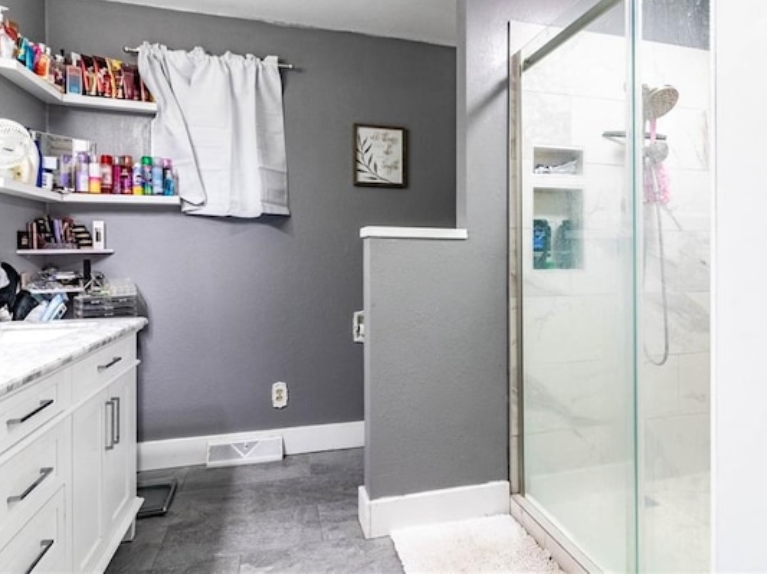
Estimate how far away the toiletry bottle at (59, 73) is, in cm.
230.5
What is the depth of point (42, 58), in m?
2.154
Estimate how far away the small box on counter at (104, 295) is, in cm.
237.5
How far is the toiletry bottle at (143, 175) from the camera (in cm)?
244.9
